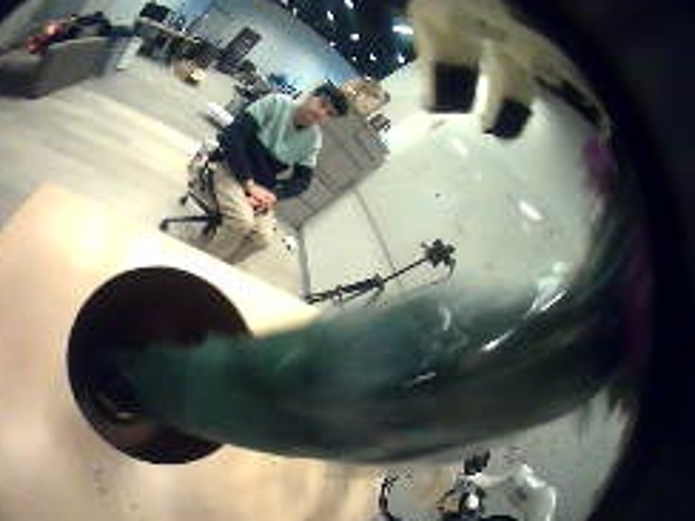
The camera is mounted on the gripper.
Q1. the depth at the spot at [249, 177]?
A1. 0.96 m.

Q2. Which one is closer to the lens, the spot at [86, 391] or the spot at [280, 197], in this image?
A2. The spot at [86, 391].

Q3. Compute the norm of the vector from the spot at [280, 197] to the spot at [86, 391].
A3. 1.22 m.

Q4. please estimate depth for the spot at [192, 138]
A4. 1.74 m.

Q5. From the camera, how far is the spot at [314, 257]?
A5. 2.12 m.

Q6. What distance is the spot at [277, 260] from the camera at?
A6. 1.91 m.

